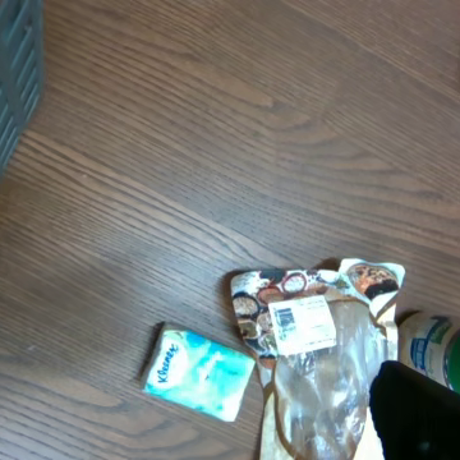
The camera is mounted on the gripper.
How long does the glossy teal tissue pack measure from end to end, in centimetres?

7.5

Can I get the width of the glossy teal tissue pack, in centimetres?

5.1

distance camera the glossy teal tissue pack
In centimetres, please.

31.0

